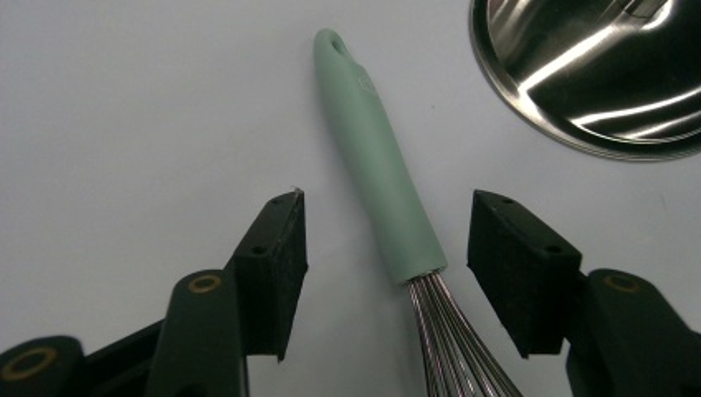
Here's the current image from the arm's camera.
> If the image were displayed upside down on a monitor, which of the mint-green handle or the whisk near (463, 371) would a viewer see further up the screen?
the whisk
> To slide the whisk toward the centre of the photo, which side of it should you push on, left or right?
right
> If the robot turned its wrist camera as little as possible so that the whisk ended up dead centre, would it turn left or right?
right
